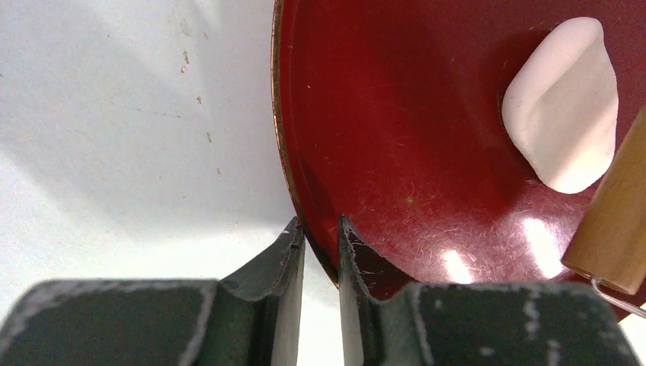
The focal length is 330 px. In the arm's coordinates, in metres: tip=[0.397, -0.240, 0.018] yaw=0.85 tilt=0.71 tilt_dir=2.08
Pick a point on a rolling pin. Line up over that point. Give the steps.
Rolling pin: pixel (604, 255)
Where the gripper would land: (321, 225)
Gap right in the picture ≈ 0.124 m
Gap up in the picture ≈ -0.015 m
Picture right, in the arm's axes = (cos(yaw), sin(yaw)) = (cos(0.85), sin(0.85)) = (0.660, 0.751)
Picture up, in the arm's axes = (-sin(yaw), cos(yaw)) = (-0.751, 0.660)
Move = gap right × picture right + gap up × picture up = 0.124 × (0.660, 0.751) + (-0.015) × (-0.751, 0.660) = (0.093, 0.083) m
Goal = tip + move = (0.397, -0.240) + (0.093, 0.083) = (0.490, -0.157) m
Length of the move = √(0.093² + 0.083²) = 0.125 m
Lined up to begin with (within 0.02 m)? 0.125 ≥ 0.02, so no
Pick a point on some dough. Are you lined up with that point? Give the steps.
Dough: pixel (561, 98)
Where the gripper would land: (321, 225)
Gap right in the picture ≈ 0.119 m
Gap up in the picture ≈ 0.057 m
Picture right, in the arm's axes = (cos(yaw), sin(yaw)) = (cos(0.85), sin(0.85)) = (0.660, 0.751)
Picture up, in the arm's axes = (-sin(yaw), cos(yaw)) = (-0.751, 0.660)
Move = gap right × picture right + gap up × picture up = 0.119 × (0.660, 0.751) + 0.057 × (-0.751, 0.660) = (0.036, 0.127) m
Goal = tip + move = (0.397, -0.240) + (0.036, 0.127) = (0.433, -0.113) m
Length of the move = √(0.036² + 0.127²) = 0.132 m
Lined up (within 0.02 m)? 0.132 ≥ 0.02, so no
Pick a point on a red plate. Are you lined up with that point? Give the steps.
Red plate: pixel (395, 70)
Where the gripper would land: (321, 225)
Gap right in the picture ≈ 0.033 m
Gap up in the picture ≈ 0.068 m
Picture right, in the arm's axes = (cos(yaw), sin(yaw)) = (cos(0.85), sin(0.85)) = (0.660, 0.751)
Picture up, in the arm's axes = (-sin(yaw), cos(yaw)) = (-0.751, 0.660)
Move = gap right × picture right + gap up × picture up = 0.033 × (0.660, 0.751) + 0.068 × (-0.751, 0.660) = (-0.029, 0.070) m
Goal = tip + move = (0.397, -0.240) + (-0.029, 0.070) = (0.368, -0.170) m
Length of the move = √((-0.029)² + 0.070²) = 0.076 m
Lined up (within 0.02 m)? 0.076 ≥ 0.02, so no
